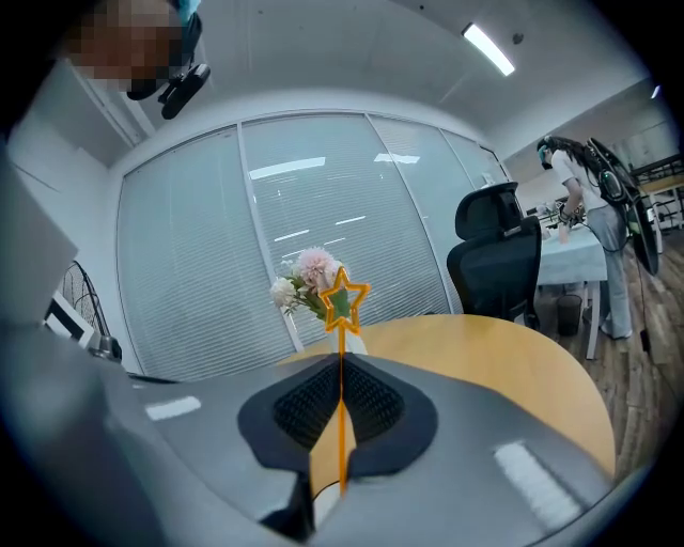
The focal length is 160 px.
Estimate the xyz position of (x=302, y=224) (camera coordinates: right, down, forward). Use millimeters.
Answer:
(-225, -273, 884)

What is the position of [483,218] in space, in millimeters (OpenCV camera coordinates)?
(509, -197, 458)

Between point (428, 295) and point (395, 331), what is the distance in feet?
1.854

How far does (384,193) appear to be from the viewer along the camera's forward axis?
105.7 centimetres

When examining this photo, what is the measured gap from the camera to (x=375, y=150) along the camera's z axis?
1.098 metres

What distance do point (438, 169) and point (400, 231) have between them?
93.9 centimetres

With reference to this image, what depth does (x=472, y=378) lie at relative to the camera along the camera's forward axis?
0.808 ft

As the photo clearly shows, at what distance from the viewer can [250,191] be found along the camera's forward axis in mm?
821

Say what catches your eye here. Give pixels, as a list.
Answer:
- stick (342,418)

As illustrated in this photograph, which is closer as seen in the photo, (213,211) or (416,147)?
(213,211)

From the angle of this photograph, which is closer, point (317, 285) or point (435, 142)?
point (317, 285)

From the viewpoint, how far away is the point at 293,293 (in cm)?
24.2

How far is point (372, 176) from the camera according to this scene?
1.050 metres

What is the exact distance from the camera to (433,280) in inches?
42.75

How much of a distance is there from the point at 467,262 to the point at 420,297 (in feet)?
1.958

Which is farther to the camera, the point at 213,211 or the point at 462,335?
the point at 213,211

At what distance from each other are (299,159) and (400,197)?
2.468 feet

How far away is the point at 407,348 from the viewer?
48.0 cm
